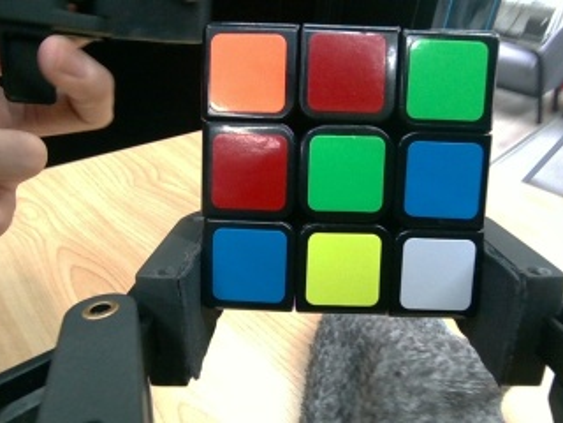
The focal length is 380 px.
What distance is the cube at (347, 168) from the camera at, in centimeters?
7.7

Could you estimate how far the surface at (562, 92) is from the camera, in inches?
122.8

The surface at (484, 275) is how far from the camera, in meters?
0.077

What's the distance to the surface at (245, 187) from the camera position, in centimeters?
7.9

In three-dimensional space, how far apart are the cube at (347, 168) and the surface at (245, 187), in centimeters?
2.1

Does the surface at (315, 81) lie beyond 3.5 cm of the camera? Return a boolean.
True

